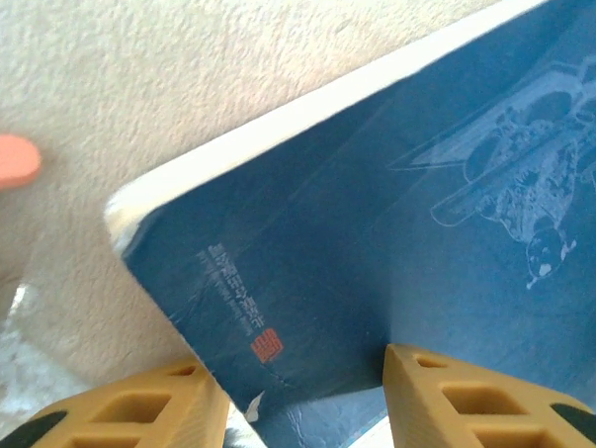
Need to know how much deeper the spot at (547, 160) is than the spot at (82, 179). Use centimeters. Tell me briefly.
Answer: 2.3 cm.
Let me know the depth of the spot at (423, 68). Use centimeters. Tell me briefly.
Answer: I'd estimate 7.3 cm.
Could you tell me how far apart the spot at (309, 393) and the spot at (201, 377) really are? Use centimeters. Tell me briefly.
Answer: ~2.7 cm
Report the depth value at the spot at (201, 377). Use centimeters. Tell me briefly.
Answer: It's about 7.6 cm away.
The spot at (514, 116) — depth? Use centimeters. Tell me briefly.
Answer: The depth is 8.3 cm.
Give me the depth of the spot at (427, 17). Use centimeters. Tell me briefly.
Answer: Its depth is about 8.0 cm.
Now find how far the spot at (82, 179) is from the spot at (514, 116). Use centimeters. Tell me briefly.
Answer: It comes to 8.8 cm.
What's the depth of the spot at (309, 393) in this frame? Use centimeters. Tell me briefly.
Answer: The spot at (309, 393) sits about 9.0 cm away.
